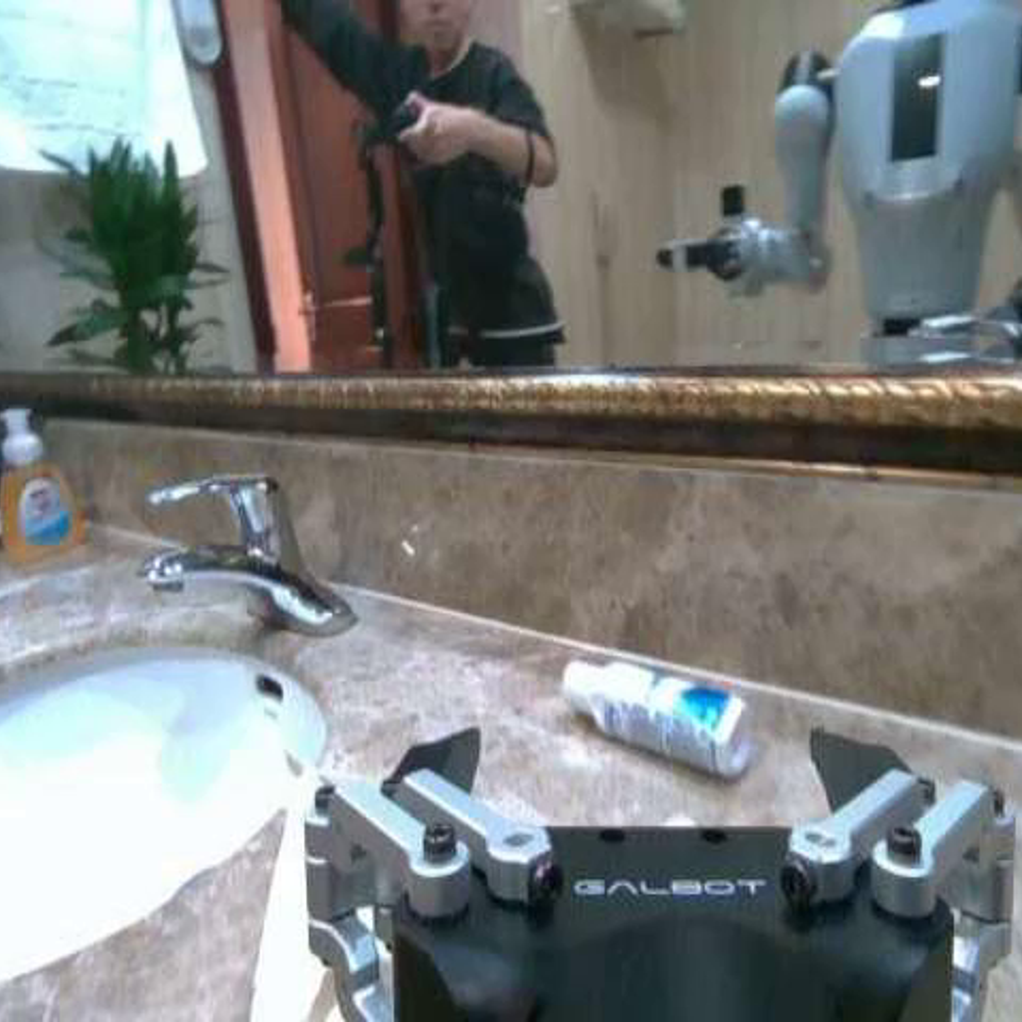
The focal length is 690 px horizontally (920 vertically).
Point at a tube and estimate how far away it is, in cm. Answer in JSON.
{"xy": [658, 712], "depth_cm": 44.9}
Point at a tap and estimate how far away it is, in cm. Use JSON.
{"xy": [243, 554], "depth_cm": 66.1}
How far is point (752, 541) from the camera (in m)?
0.504
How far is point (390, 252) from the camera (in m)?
1.657
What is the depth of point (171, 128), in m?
1.497
